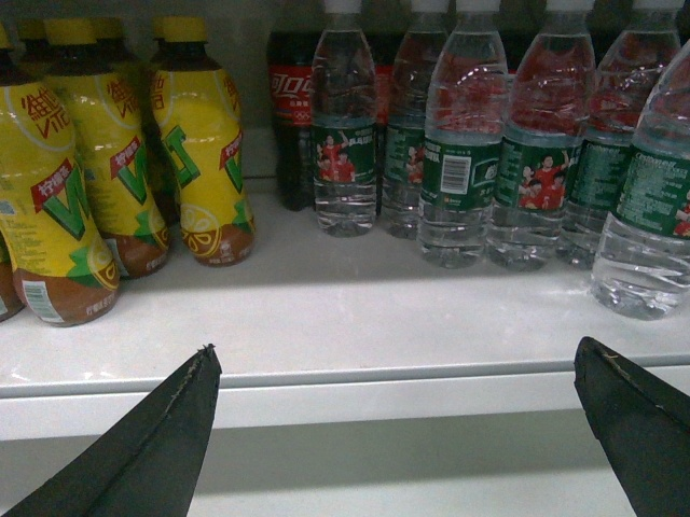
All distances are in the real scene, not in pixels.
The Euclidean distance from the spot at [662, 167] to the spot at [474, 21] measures 6.5 in.
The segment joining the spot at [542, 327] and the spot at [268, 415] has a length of 8.3 in.
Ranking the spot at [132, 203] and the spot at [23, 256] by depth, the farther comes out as the spot at [132, 203].
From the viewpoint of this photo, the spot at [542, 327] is 13.0 in away.
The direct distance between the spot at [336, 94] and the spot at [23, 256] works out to 10.7 in.
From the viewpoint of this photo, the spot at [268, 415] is 11.2 in away.
